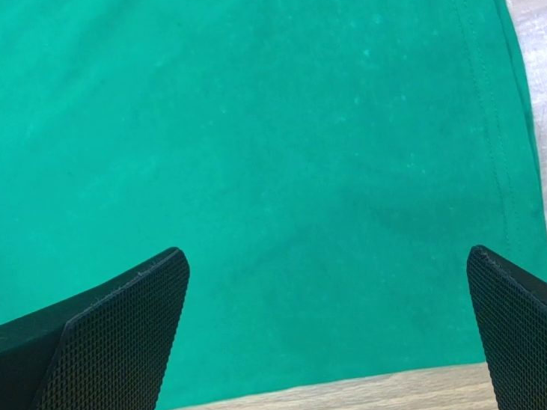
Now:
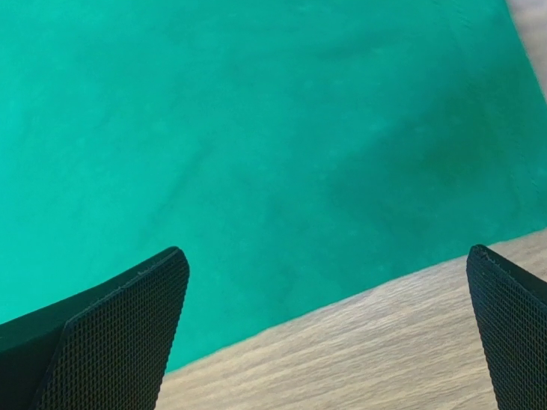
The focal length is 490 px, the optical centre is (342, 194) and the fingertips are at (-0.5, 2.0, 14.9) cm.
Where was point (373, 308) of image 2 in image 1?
[388, 389]
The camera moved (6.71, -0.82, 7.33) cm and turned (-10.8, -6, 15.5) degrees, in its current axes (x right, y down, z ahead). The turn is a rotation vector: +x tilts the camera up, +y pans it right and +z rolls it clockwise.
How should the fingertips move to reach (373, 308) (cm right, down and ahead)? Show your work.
Same point in image 1: (388, 389)
Lens distortion: small
Corrected for the turn = (388, 389) rotated by (10.8, 6, -15.5) degrees = (473, 267)
Parallax in x = 473 - 373 = 100 px
Pixels from centre = 473 - 342 = 131 px
Depth = (focal length * move right - pixels from centre * move ahead) / parallax = (490 * 6.71 - 131 * 7.33) / 100 = (3287.9 - 960.23) / 100 = 2327.67 / 100 = 23.3 cm
Right of the camera = (x - centre x) * depth / focal length = (373 - 342) * 23.3 / 490 = 1.5 cm
Down from the camera = (y - centre y) * depth / focal length = (308 - 194) * 23.3 / 490 = 5.4 cm
Offset = (right, down, depth) - fingertips = (1.5, 5.4, 23.3) - (-0.5, 2.0, 14.9) = (2.0, 3.4, 8.4) cm
Between the fingers? no
